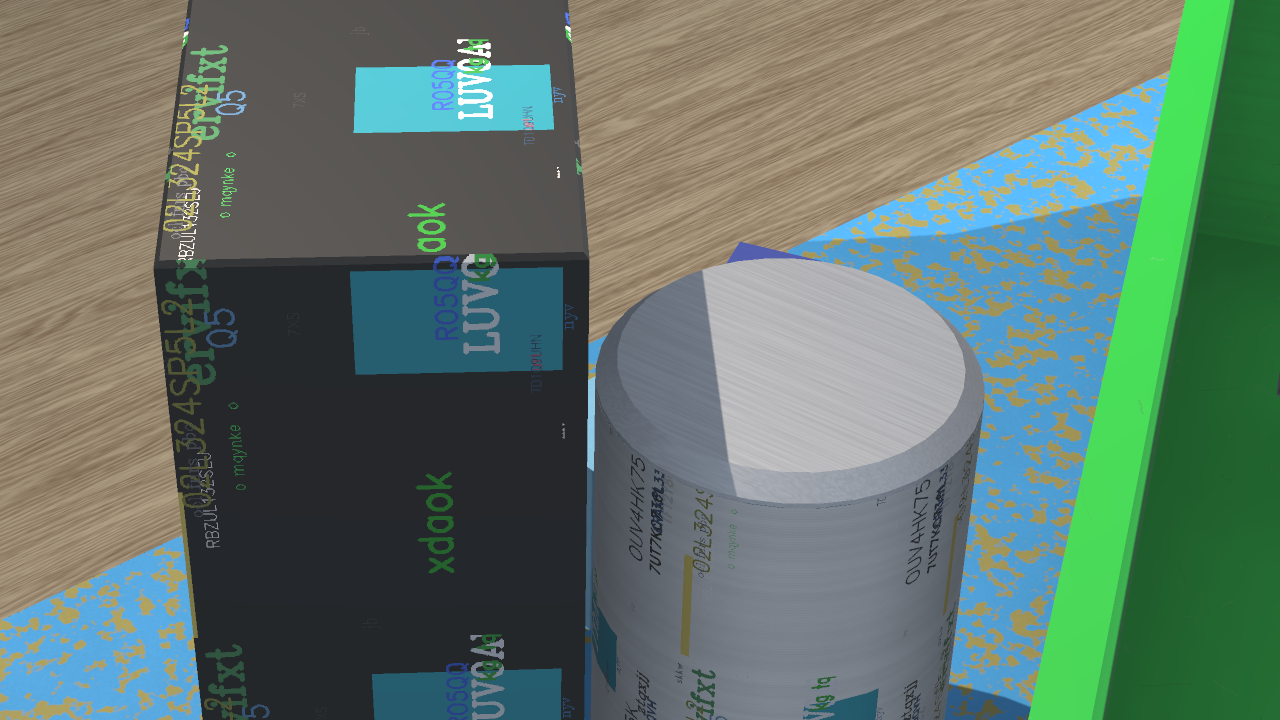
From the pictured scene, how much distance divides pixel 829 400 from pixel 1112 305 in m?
0.23

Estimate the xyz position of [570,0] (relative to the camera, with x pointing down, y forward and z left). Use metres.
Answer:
(-0.282, 2.142, 0.054)

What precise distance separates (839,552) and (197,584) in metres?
0.14

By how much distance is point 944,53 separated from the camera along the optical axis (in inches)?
82.34

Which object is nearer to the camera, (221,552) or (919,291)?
(221,552)

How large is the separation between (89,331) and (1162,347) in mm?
1513

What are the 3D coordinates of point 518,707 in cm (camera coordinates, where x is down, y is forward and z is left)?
(5.4, 42.8, 1.9)

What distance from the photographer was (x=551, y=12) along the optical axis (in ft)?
1.40

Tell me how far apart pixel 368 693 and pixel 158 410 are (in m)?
1.33

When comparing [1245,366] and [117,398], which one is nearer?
[1245,366]

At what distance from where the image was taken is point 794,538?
496 mm

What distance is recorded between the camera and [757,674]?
20.38 inches

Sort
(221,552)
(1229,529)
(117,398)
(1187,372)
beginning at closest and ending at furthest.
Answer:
(221,552), (1229,529), (1187,372), (117,398)

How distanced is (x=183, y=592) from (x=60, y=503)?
3.489ft

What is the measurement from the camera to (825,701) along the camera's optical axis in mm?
523

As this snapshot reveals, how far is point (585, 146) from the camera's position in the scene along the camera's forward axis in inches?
77.93

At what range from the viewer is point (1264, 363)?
0.69m

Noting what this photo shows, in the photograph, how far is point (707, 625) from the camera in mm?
514

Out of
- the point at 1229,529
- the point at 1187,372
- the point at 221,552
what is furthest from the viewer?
the point at 1187,372

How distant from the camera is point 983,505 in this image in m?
0.65

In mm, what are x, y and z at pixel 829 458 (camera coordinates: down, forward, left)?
(18, 495, -34)

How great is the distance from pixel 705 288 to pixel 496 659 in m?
0.13

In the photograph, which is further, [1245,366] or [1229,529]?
[1245,366]
